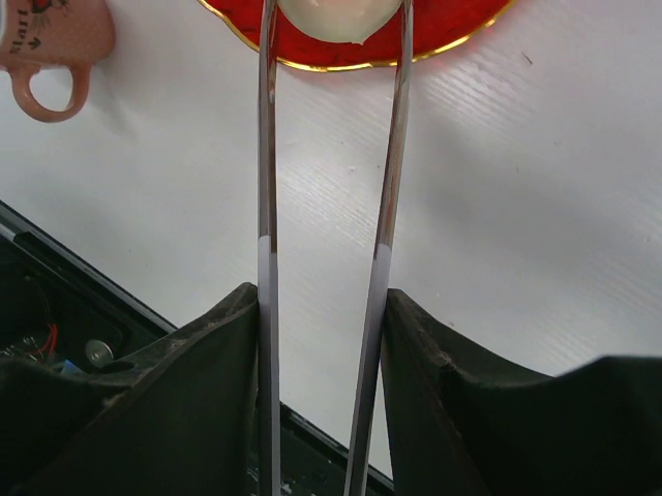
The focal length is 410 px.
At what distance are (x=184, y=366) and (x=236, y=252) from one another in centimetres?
24.0

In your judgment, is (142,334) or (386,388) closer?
(386,388)

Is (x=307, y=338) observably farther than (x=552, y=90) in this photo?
Yes

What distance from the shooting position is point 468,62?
232mm

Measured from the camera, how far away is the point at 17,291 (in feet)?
1.108

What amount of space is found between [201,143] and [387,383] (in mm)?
229

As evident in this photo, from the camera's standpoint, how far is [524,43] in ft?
0.727

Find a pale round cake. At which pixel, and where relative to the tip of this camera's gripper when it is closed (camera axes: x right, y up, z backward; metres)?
[331, 16], offset (0.004, 0.111, -0.014)

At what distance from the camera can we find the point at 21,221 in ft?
1.171

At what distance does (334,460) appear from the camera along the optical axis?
13.42 inches

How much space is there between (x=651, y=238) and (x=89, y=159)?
15.40 inches

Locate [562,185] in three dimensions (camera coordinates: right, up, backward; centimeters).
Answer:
(13.8, 3.5, -23.7)

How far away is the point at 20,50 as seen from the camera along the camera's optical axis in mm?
218

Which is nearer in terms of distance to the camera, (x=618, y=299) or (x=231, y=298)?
(x=231, y=298)

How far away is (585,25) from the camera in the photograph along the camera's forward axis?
21.2 cm

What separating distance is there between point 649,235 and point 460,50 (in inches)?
6.01

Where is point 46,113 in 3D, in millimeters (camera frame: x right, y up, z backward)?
(-169, 79, -240)

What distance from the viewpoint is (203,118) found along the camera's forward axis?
0.284 m
